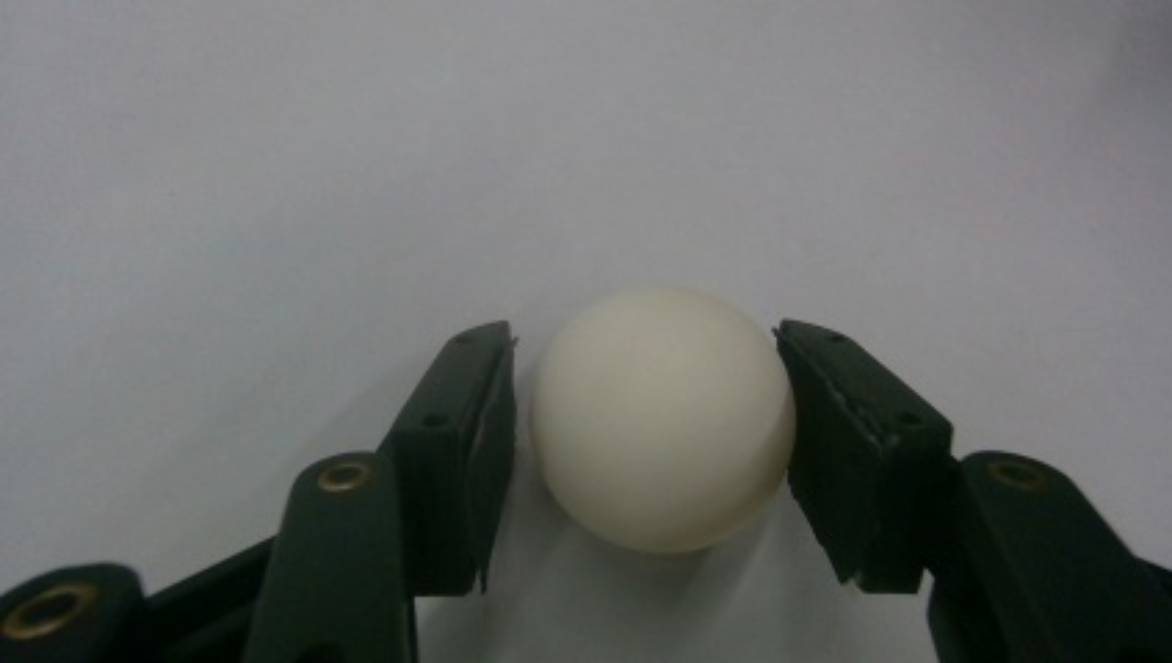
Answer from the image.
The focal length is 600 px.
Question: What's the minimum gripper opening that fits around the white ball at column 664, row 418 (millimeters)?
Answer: approx. 35 mm

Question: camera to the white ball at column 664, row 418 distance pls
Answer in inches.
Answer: approx. 2.7 in

